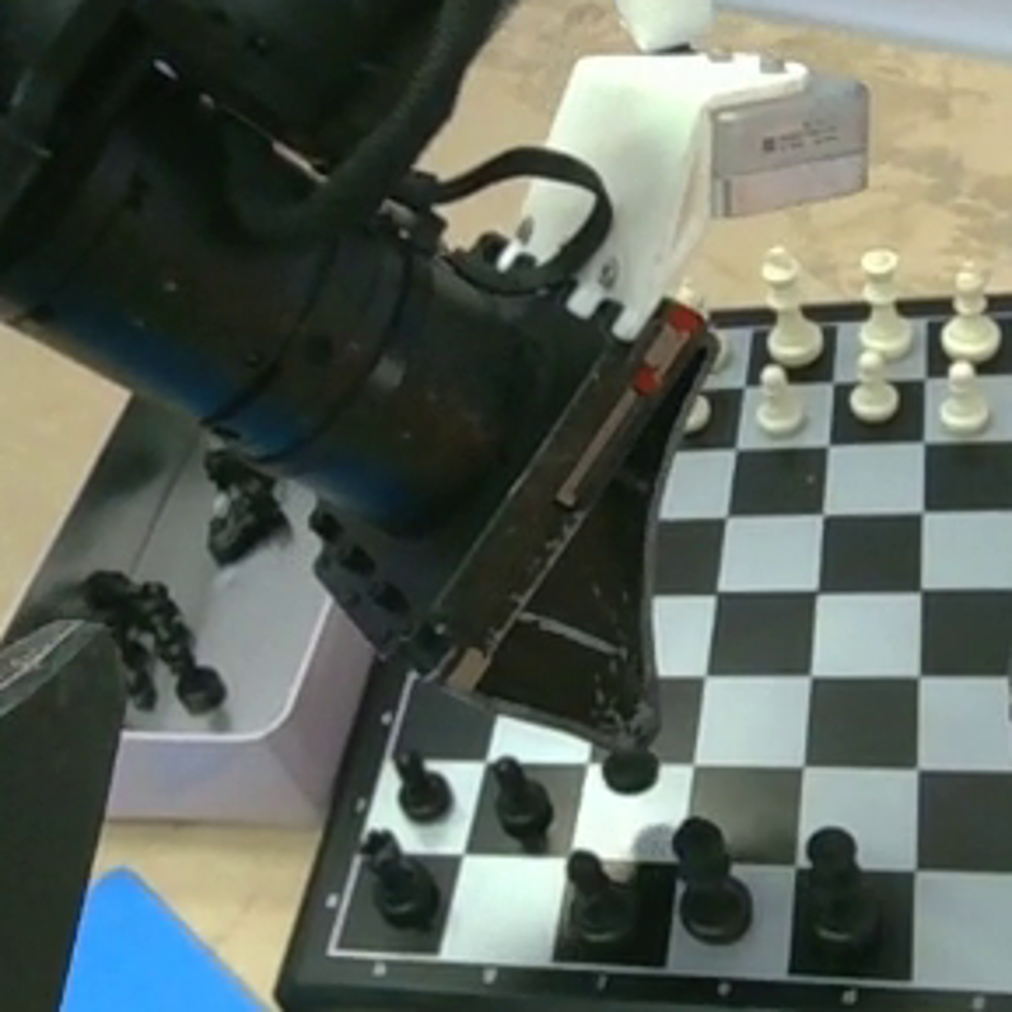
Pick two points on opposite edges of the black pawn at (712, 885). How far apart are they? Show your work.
Real span ≈ 3.1 cm
Endpoints: (709, 820), (716, 942)
Apparent span = √((716 − 709)² + (942 − 820)²) = 122 px
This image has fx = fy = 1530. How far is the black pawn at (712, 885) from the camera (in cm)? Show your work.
Depth = focal length × real span / apparent span = 1530 × 3.1 / 122 = 38.9 cm
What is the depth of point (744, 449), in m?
0.521
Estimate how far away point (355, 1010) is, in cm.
41.2
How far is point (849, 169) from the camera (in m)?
0.326
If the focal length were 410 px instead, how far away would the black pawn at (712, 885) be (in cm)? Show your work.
Depth = focal length × real span / apparent span = 410 × 3.1 / 122 = 10.4 cm
